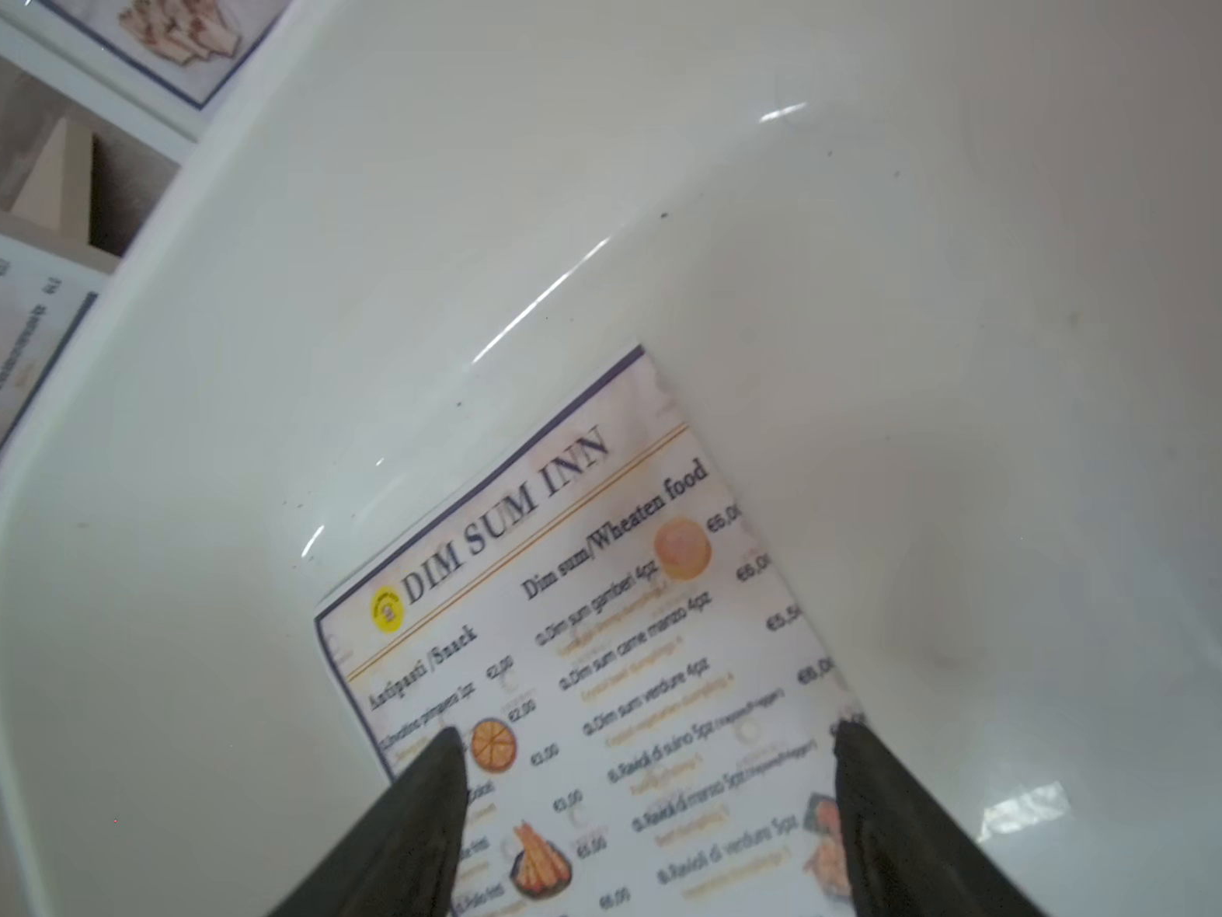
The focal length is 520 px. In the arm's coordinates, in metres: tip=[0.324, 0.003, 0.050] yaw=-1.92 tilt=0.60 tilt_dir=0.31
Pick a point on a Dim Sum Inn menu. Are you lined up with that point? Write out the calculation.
Dim Sum Inn menu: at (586, 646)
Spot straight below the gripper: (714, 683)
Gap right in the picture ≈ -0.036 m
Gap up in the picture ≈ 0.004 m
Picture right, in the arm's axes = (cos(yaw), sin(yaw)) = (cos(-1.92), sin(-1.92)) = (-0.342, -0.940)
Picture up, in the arm's axes = (-sin(yaw), cos(yaw)) = (0.940, -0.342)
Move = gap right × picture right + gap up × picture up = -0.036 × (-0.342, -0.940) + 0.004 × (0.940, -0.342) = (0.016, 0.032) m
Goal = tip + move = (0.324, 0.003) + (0.016, 0.032) = (0.340, 0.035) m
Length of the move = √(0.016² + 0.032²) = 0.036 m
Lined up (within 0.02 m)? 0.036 ≥ 0.02, so no
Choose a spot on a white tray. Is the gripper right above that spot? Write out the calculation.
White tray: at (990, 323)
Spot straight below the gripper: (714, 683)
Gap right in the picture ≈ 0.056 m
Gap up in the picture ≈ 0.076 m
Picture right, in the arm's axes = (cos(yaw), sin(yaw)) = (cos(-1.92), sin(-1.92)) = (-0.342, -0.940)
Picture up, in the arm's axes = (-sin(yaw), cos(yaw)) = (0.940, -0.342)
Move = gap right × picture right + gap up × picture up = 0.056 × (-0.342, -0.940) + 0.076 × (0.940, -0.342) = (0.052, -0.079) m
Goal = tip + move = (0.324, 0.003) + (0.052, -0.079) = (0.376, -0.076) m
Length of the move = √(0.052² + (-0.079)²) = 0.095 m
Lined up (within 0.02 m)? 0.095 ≥ 0.02, so no
